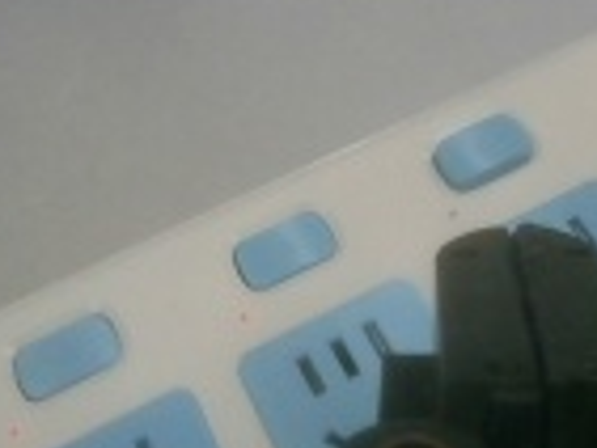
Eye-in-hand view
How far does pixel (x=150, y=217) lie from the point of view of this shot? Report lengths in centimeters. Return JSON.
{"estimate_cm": 21.4}
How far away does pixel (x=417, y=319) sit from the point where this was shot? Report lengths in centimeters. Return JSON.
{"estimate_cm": 15.7}
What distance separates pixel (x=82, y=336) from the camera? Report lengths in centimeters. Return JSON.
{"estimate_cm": 16.7}
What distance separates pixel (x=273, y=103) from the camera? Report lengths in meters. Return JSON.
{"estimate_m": 0.225}
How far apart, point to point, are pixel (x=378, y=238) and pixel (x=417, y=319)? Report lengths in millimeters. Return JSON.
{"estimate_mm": 18}
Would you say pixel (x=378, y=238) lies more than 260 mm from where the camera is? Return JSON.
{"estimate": false}
